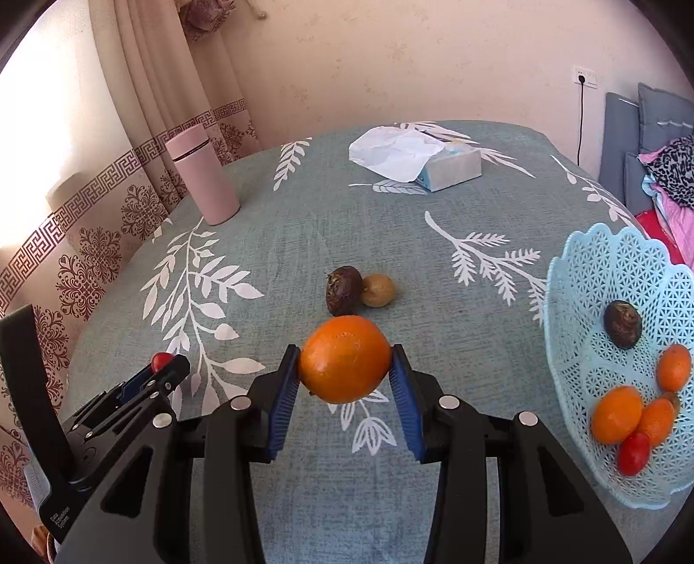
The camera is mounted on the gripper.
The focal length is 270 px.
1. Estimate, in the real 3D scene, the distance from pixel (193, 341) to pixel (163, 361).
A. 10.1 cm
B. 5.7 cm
B.
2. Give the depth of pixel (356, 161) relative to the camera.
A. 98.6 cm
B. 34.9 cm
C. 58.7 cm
B.
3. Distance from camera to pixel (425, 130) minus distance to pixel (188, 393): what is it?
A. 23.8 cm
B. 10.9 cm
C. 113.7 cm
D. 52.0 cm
A.
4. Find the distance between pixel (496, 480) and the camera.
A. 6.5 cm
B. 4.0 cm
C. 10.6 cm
C.
